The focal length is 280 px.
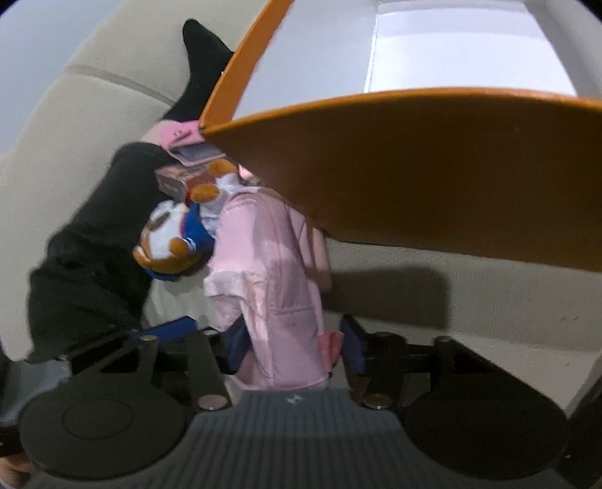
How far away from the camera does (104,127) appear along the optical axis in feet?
1.030

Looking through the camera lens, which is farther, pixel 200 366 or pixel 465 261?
pixel 465 261

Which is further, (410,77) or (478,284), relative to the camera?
(410,77)

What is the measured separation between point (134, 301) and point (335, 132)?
28.2 cm

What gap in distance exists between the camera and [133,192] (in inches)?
9.99

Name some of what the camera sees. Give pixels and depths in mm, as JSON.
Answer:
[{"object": "orange box", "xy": [432, 158], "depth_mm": 64}]

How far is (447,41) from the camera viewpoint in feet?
0.550

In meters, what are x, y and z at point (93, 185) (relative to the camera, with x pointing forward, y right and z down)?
(0.306, -0.279, -0.095)

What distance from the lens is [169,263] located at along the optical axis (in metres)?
0.204

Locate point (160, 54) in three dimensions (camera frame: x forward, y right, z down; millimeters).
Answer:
(353, -235, -345)

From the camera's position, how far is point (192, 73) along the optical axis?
37.3cm

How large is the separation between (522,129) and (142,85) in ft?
1.618

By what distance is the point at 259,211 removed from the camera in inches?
4.82

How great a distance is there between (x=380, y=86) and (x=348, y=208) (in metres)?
0.145

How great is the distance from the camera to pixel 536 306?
10.1cm

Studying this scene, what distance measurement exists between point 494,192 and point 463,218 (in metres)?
0.026

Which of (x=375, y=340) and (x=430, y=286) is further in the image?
(x=430, y=286)

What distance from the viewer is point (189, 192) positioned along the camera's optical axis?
0.648 ft
